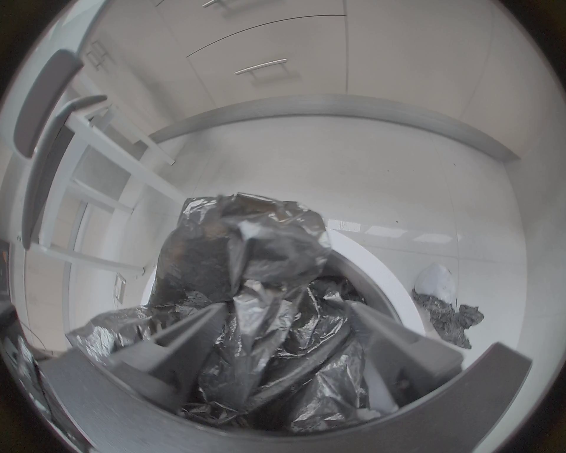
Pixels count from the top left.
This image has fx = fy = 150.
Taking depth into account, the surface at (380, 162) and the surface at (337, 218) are 0.218 m apart.
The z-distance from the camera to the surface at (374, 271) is 0.075 m.
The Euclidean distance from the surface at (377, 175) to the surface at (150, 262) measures 0.776 m.
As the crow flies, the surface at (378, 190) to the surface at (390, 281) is 0.342 m.
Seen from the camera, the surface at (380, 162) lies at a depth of 0.362 m.
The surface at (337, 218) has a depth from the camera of 0.340 m.
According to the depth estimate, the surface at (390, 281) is 0.071 m from the camera.
